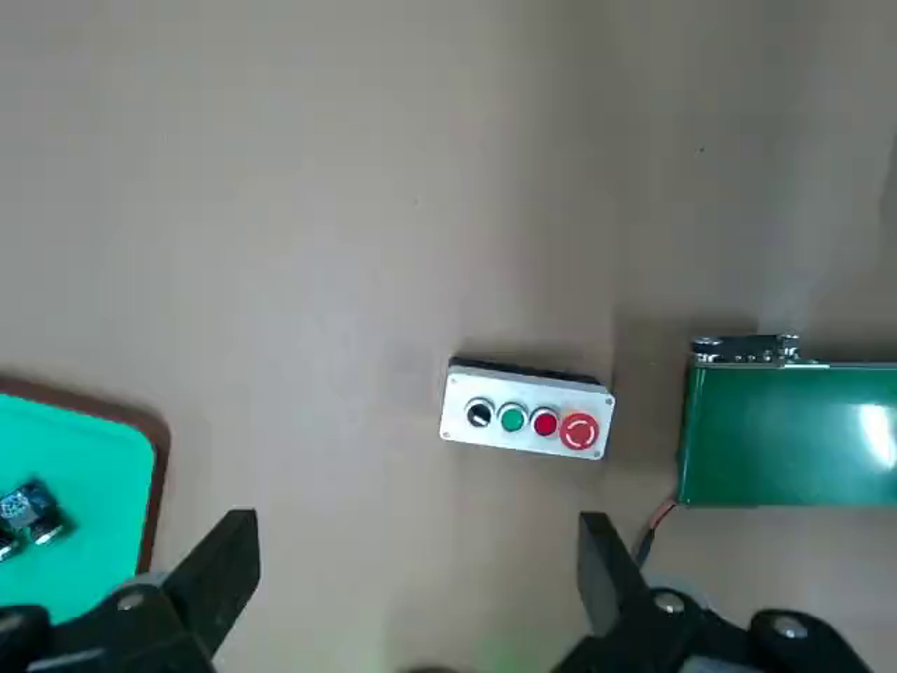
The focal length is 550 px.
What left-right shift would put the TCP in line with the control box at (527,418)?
79mm right
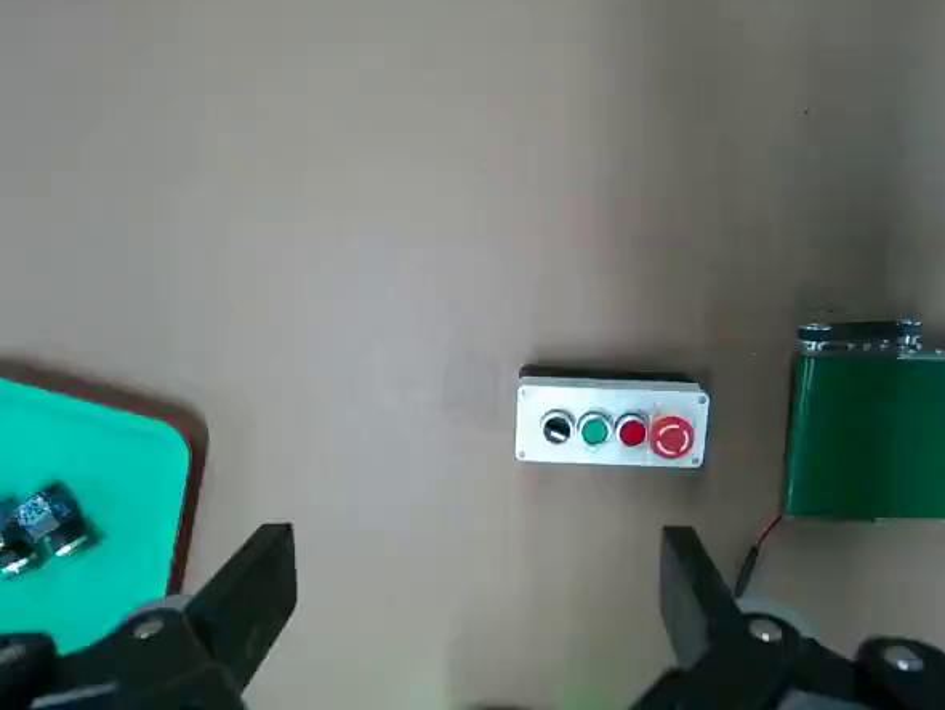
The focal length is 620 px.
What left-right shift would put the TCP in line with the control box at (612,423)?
88mm right
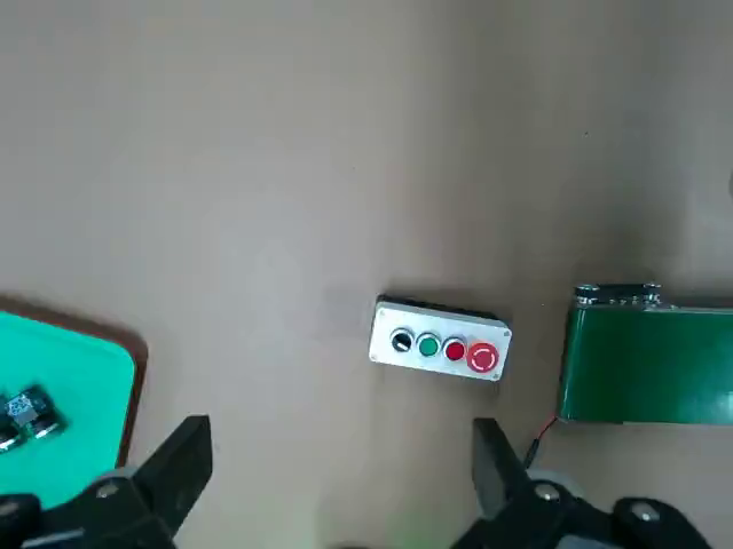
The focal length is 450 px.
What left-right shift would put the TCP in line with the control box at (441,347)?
92mm right
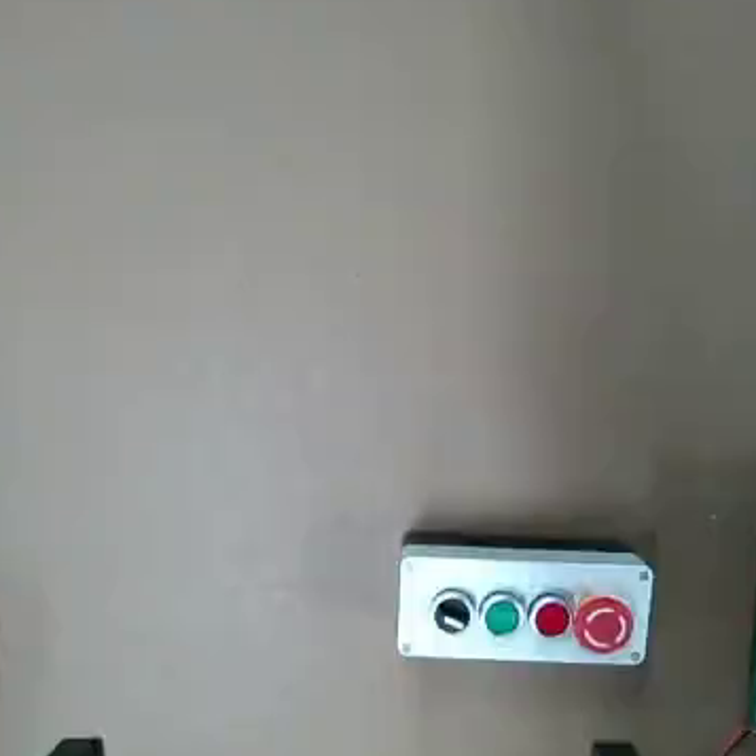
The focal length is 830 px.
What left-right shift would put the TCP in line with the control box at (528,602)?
90mm right
